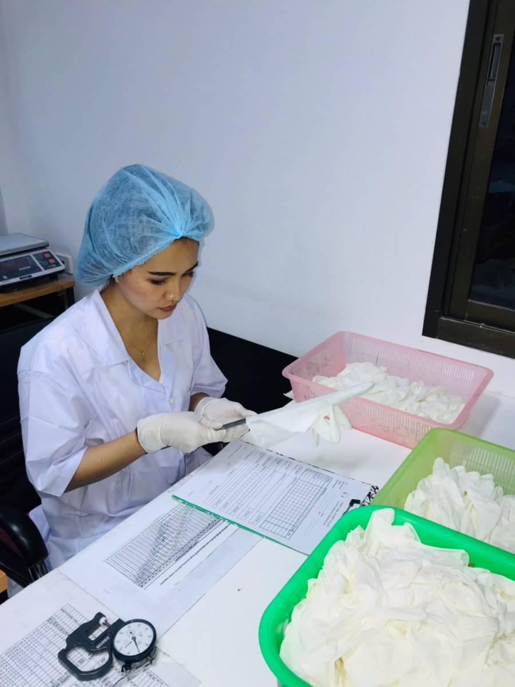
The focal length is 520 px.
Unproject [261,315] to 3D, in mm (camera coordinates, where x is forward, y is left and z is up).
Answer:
(1923, -16, 102)

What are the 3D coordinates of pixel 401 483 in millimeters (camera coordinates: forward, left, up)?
(1015, -279, -270)

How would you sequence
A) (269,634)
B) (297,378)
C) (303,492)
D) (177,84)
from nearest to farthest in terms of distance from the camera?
(269,634) < (303,492) < (297,378) < (177,84)

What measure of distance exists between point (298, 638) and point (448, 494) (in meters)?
0.46

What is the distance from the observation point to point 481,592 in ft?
2.34

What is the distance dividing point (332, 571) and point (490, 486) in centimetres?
45

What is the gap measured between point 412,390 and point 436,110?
0.74m

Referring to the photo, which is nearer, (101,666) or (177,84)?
(101,666)

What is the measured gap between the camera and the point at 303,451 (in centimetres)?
131

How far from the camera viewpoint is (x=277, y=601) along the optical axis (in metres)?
0.72

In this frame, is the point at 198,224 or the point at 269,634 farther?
the point at 198,224

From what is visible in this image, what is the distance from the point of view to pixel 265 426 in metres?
1.18

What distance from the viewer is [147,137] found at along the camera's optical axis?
2.01m

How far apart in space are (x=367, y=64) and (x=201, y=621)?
140cm

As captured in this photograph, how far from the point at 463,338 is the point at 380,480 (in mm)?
581

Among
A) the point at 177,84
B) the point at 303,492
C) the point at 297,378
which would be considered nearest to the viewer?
the point at 303,492

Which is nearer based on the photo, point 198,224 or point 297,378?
point 198,224

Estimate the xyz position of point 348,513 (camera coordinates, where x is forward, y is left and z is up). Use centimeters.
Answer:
(86, -15, -28)

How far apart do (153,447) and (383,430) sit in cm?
59

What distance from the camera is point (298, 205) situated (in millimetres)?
1697

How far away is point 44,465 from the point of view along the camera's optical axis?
1.20 m

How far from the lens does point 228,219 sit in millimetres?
1879

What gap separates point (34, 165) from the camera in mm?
2506
